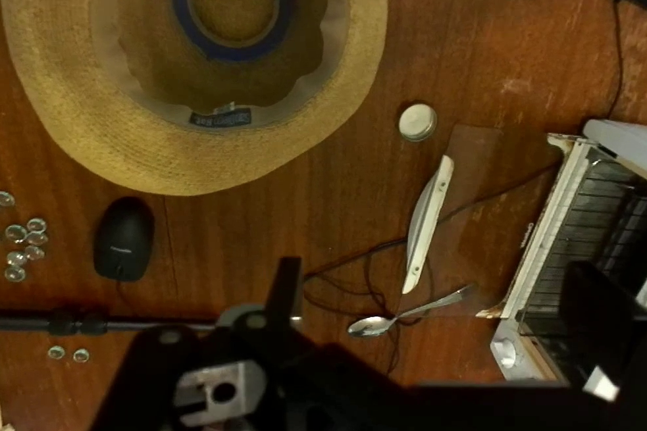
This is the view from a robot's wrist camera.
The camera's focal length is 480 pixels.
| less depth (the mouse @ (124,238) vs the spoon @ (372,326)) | the mouse |
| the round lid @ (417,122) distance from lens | 55.2 cm |
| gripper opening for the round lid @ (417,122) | 4.6 cm |
